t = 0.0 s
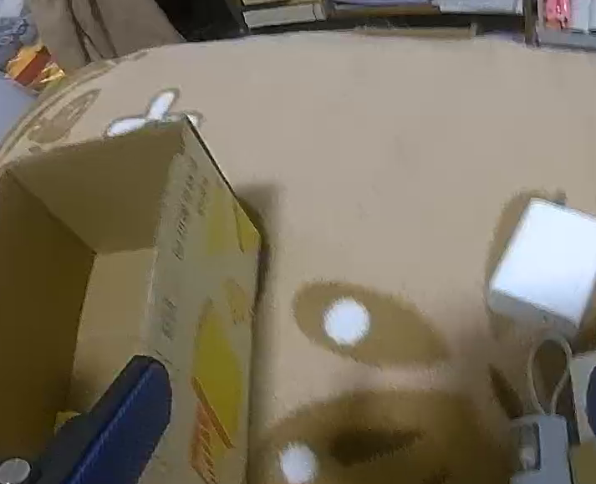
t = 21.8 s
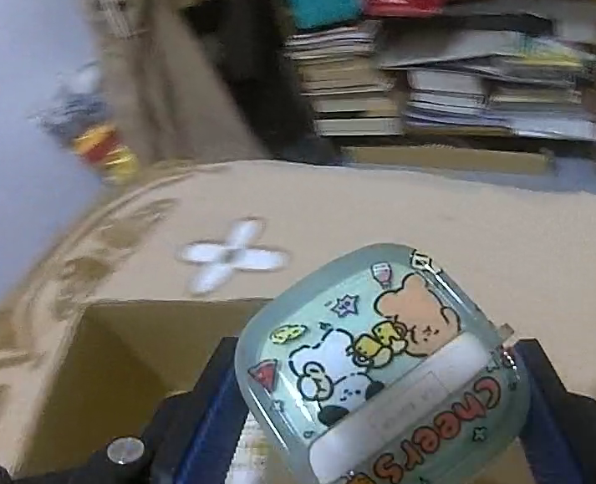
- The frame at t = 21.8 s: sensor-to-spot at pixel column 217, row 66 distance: 1188 millimetres
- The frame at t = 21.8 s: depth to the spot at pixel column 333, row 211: 471 millimetres
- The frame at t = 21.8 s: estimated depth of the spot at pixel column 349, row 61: 1050 millimetres
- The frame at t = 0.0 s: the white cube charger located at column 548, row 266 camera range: 240 millimetres
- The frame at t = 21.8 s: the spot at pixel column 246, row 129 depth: 1217 millimetres
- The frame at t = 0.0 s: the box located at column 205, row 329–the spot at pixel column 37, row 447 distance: 158 millimetres
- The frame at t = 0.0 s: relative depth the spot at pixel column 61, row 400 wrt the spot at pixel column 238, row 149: -87 millimetres
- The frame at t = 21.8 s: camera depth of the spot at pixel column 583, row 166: 986 millimetres
